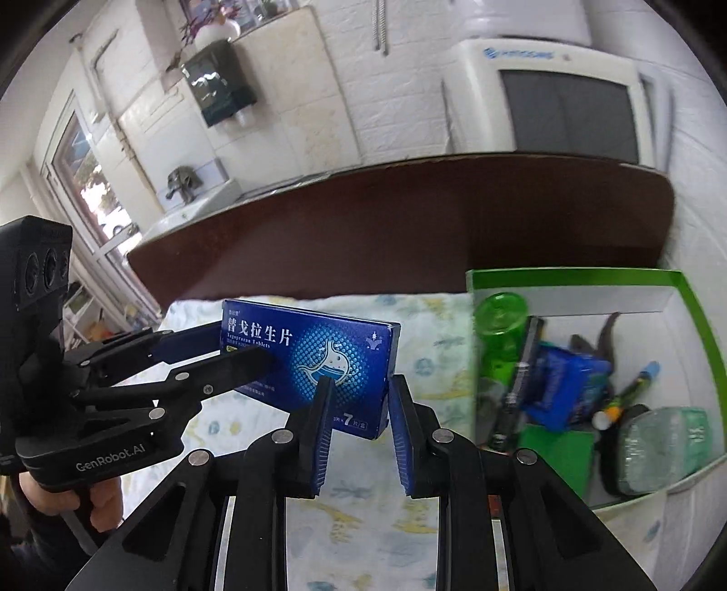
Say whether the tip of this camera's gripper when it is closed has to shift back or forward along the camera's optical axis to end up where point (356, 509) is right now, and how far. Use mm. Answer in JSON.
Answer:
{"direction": "forward", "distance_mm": 62}

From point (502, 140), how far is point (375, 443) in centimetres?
30.3

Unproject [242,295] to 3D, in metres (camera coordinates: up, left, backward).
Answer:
(0.023, 0.178, -0.391)

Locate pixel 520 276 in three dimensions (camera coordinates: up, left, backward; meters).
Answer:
(0.032, -0.148, -0.230)

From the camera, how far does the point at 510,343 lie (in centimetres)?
18.2

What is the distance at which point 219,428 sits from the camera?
282 mm

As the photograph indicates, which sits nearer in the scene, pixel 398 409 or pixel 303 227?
pixel 398 409

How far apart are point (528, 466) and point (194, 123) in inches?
41.68

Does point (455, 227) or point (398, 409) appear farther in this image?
point (455, 227)

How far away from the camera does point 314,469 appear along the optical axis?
68 millimetres

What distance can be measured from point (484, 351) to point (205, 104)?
0.871m

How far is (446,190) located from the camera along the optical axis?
21.4cm

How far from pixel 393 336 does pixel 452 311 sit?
0.671ft

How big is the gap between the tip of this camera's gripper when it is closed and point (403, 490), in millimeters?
132

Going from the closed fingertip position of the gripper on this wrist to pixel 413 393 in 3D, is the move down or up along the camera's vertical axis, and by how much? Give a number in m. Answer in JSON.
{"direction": "down", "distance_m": 0.041}

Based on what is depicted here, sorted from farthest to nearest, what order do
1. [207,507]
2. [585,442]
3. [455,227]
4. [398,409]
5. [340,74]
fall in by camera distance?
[340,74] → [455,227] → [585,442] → [398,409] → [207,507]

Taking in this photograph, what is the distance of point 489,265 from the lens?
257mm

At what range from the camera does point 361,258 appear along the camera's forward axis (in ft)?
0.959

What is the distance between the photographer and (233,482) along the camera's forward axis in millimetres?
61

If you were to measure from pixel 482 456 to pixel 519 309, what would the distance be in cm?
14.9

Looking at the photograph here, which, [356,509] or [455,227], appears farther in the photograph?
[455,227]

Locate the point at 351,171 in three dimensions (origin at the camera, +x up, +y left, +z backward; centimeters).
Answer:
(12.3, 0.9, -22.5)

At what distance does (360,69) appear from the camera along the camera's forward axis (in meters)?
0.510

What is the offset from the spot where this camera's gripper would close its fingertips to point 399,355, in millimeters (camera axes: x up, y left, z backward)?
(-10, -38, -157)

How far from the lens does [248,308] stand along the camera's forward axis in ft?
0.465

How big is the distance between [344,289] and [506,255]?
0.186 meters

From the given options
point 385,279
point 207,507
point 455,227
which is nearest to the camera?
point 207,507
